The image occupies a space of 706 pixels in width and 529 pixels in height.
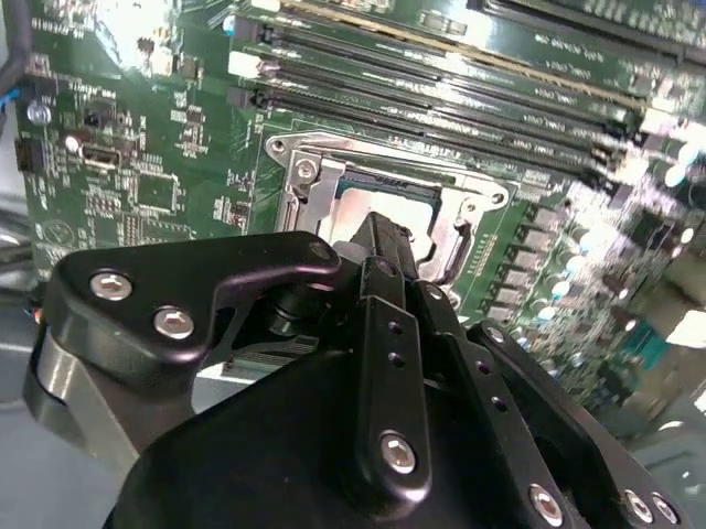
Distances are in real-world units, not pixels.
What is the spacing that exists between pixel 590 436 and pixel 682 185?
0.503 ft

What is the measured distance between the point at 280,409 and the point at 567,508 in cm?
4.8

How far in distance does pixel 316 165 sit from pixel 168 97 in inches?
2.38

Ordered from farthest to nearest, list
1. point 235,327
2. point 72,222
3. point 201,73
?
point 72,222
point 201,73
point 235,327

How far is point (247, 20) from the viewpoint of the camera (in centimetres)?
13.4

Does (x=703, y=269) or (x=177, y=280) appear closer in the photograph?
(x=177, y=280)

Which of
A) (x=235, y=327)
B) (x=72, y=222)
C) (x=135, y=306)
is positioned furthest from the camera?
(x=72, y=222)

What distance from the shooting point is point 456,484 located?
7.1cm

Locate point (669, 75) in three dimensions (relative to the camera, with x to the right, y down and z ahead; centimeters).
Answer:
(12.2, -7.2, 16.5)

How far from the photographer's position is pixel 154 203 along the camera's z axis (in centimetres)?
18.3

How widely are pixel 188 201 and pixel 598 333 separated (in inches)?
8.55

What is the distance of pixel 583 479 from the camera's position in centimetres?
8.7

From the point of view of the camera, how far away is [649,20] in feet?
0.514

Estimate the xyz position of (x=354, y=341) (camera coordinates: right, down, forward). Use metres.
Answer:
(0.001, 0.016, 0.090)

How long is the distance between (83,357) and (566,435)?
96mm

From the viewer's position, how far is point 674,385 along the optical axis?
21.7cm

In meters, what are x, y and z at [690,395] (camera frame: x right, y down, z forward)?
(0.164, 0.064, 0.209)

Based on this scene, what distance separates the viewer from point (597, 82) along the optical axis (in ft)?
0.544

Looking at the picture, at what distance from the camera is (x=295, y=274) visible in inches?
3.99

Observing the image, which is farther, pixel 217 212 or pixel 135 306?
pixel 217 212

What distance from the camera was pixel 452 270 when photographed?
200 mm

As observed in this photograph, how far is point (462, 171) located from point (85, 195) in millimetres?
157

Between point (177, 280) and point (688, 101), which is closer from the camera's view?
point (177, 280)
